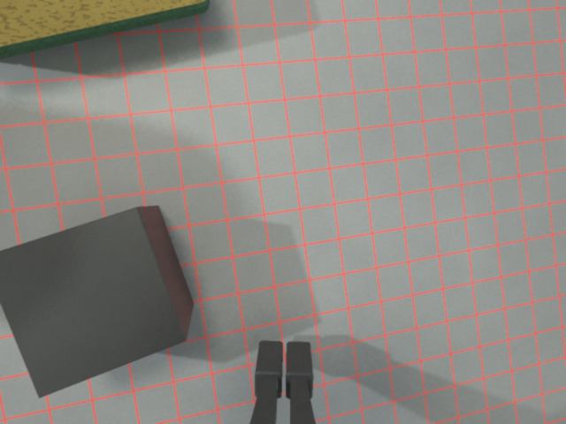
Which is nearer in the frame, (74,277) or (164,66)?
(74,277)

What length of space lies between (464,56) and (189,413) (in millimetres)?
164

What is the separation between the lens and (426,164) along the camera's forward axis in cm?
13.9

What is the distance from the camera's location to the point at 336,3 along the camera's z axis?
13.1cm

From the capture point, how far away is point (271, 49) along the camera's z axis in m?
0.127

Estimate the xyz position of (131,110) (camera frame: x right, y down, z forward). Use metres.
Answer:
(-0.049, -0.033, 0.120)

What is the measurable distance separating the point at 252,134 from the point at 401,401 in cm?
11.3

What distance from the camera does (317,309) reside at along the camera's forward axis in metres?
0.133

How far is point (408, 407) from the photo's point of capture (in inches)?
5.53

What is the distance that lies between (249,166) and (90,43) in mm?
63

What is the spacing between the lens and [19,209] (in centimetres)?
11.4

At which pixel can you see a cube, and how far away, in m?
(95, 298), 0.086 m

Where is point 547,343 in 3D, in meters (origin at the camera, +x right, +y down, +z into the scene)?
(0.108, 0.054, 0.151)

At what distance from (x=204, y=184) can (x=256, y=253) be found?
0.030 meters

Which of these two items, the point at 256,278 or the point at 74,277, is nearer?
the point at 74,277

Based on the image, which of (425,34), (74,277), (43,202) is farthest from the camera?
(425,34)

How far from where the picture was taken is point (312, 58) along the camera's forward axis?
0.130m

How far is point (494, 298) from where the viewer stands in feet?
0.479
